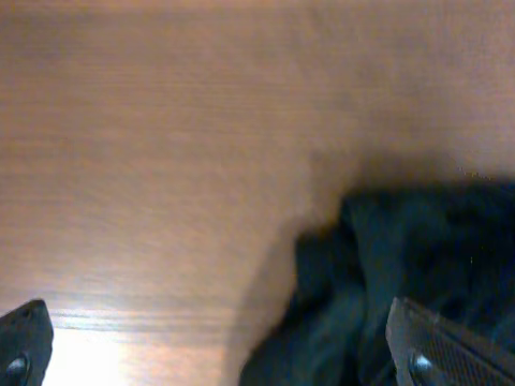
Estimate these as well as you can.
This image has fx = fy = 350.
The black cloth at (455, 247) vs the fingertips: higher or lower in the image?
The black cloth at (455, 247) is higher in the image.

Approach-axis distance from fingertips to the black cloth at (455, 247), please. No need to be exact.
About 0.15 metres.

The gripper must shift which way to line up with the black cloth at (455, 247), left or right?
I'm going with right.

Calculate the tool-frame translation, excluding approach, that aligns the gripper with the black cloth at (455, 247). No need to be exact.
Move the gripper 0.18 metres to the right and 0.08 metres down.

